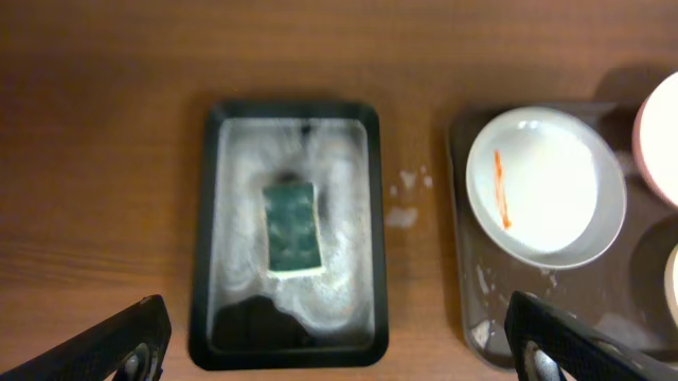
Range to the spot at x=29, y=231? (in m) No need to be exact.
0.36 meters
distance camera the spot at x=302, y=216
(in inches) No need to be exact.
14 inches
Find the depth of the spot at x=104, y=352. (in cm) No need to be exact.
7 centimeters
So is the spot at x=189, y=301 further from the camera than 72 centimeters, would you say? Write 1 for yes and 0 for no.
0
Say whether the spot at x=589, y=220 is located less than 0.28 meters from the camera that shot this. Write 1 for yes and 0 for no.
0
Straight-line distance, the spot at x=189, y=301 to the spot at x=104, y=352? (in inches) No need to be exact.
11 inches
